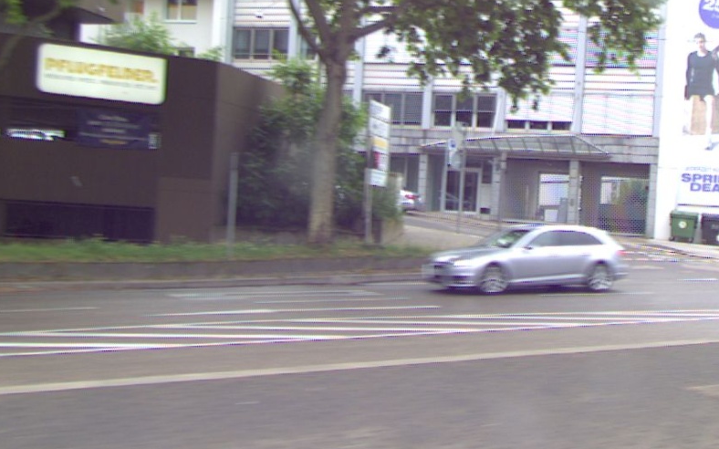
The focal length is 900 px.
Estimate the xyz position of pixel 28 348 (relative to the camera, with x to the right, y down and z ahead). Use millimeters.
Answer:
(-3335, 1216, 9536)

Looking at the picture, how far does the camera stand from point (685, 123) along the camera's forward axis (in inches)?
1654

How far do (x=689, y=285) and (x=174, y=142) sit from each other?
14740 mm

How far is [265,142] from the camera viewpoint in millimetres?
28314

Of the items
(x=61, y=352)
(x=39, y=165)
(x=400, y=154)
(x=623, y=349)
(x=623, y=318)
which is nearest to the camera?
(x=623, y=349)

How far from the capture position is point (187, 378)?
671 centimetres

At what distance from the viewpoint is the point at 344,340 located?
10110 millimetres

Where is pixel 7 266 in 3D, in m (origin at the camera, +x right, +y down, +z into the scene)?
(-6.85, 0.79, 18.46)

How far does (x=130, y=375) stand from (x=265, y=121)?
77.1ft

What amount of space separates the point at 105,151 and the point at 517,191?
30403 millimetres

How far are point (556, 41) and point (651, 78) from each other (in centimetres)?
2160

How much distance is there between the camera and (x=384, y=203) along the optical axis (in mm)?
30184

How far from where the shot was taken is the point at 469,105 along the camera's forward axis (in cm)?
4594

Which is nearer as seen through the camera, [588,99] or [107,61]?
[107,61]

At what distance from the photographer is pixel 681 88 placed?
42.1 metres

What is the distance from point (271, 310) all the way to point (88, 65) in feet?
46.9

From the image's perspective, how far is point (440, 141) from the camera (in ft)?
151

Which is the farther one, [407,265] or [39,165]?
[39,165]

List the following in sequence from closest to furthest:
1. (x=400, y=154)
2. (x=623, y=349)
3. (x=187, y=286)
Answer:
(x=623, y=349) → (x=187, y=286) → (x=400, y=154)

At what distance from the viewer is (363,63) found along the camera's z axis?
4799 centimetres

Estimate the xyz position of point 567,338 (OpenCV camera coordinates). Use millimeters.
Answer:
(2432, 1273, 10294)

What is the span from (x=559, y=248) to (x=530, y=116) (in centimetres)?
3396

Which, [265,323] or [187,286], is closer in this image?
[265,323]
